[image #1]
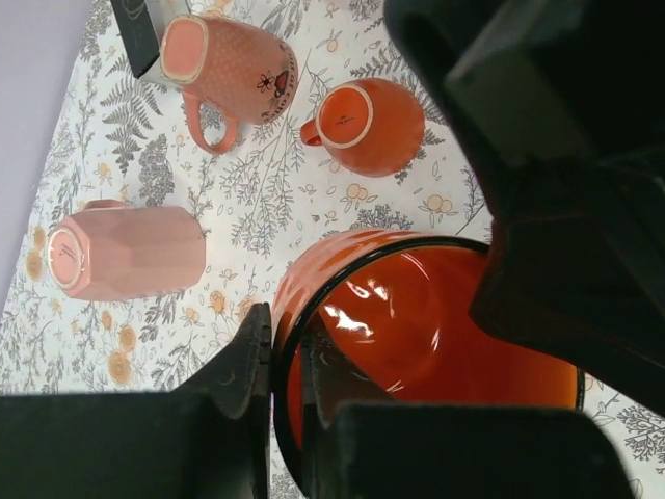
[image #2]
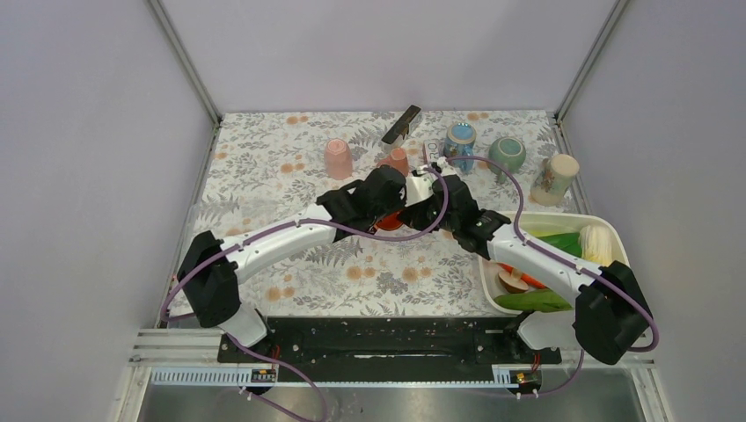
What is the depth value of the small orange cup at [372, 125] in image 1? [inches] 10.3 inches
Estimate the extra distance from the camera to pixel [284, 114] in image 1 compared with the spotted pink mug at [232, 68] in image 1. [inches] 2.4 inches
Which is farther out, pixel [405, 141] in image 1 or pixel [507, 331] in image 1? Pixel [405, 141] in image 1
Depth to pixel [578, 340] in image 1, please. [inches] 4.2 inches
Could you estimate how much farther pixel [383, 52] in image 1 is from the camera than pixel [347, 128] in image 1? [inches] 1.6 inches
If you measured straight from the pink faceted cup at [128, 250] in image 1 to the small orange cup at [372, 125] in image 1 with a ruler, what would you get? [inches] 8.1 inches
